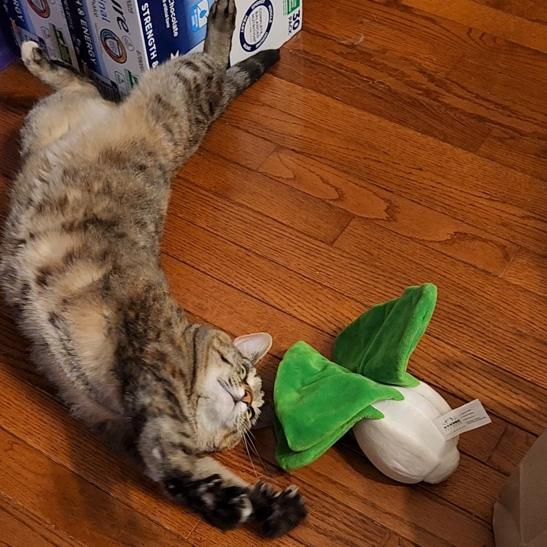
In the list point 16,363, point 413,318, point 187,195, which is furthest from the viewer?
point 187,195

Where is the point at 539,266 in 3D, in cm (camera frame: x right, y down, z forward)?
(61, -2, 149)

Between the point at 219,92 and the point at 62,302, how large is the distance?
0.71m

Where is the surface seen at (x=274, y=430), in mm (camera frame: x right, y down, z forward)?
(2, 312, 1294)

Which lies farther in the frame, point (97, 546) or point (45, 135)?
point (45, 135)

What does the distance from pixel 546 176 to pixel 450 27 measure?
2.01ft

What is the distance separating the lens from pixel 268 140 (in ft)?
5.67

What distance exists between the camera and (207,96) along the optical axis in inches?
63.5

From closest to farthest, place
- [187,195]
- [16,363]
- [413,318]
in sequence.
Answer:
[413,318]
[16,363]
[187,195]

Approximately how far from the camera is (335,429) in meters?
1.13

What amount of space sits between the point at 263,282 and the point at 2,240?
593 millimetres

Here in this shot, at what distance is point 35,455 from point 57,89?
3.16 ft

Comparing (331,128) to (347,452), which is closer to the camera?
(347,452)

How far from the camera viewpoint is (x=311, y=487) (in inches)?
48.1

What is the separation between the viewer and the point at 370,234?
155 cm

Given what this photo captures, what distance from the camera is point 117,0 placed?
4.93 ft

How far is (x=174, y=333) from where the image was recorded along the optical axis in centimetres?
121

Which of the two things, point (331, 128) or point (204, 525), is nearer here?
point (204, 525)

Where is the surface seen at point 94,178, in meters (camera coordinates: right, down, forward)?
(-0.38, -0.20, 1.37)

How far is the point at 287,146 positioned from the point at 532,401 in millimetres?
868

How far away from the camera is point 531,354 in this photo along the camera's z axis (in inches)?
53.9

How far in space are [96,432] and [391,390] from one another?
564 mm

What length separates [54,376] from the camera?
1.28 meters
